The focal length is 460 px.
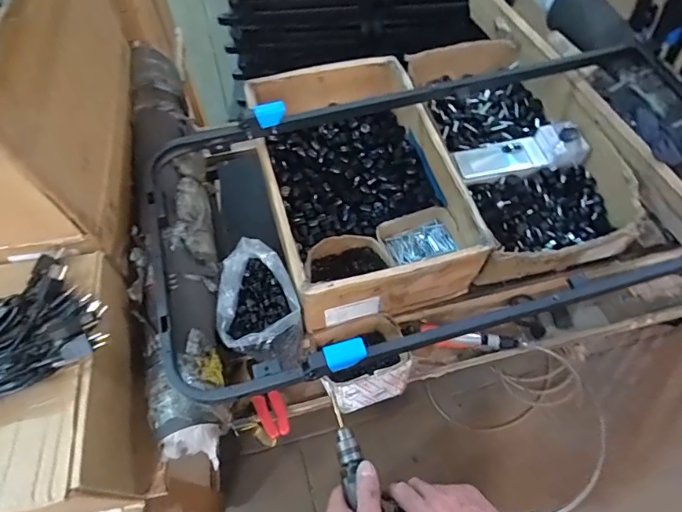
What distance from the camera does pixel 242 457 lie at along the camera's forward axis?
55.70 inches

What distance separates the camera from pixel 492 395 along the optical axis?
1.43 m

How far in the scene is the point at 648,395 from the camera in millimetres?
1496

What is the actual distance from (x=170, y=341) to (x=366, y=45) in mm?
1422

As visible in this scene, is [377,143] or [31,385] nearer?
[31,385]

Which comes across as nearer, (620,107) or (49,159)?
(49,159)

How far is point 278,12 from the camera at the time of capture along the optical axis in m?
1.67

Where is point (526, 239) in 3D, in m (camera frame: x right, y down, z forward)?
(0.389, -0.035, 0.977)

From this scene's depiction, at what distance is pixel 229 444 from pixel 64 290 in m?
0.92

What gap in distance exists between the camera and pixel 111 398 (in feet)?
2.21

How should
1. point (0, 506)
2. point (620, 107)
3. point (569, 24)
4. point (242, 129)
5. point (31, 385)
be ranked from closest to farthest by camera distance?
point (0, 506)
point (31, 385)
point (242, 129)
point (620, 107)
point (569, 24)

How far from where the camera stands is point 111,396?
67.3 centimetres

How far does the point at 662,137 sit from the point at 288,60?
4.377 feet

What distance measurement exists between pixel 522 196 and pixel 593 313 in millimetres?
284

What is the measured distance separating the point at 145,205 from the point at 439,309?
59.0cm

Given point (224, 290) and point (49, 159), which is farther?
point (224, 290)

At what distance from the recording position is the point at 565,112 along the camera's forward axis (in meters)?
1.08

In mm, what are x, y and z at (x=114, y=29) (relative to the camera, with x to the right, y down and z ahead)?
(-458, -458, 941)

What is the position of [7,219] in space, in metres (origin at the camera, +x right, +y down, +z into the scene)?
(-0.443, -0.048, 0.618)

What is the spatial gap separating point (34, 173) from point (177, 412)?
36.0 centimetres

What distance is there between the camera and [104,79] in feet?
2.67

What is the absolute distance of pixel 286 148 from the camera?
105.7cm

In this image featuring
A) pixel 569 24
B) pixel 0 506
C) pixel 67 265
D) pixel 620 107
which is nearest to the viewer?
pixel 0 506
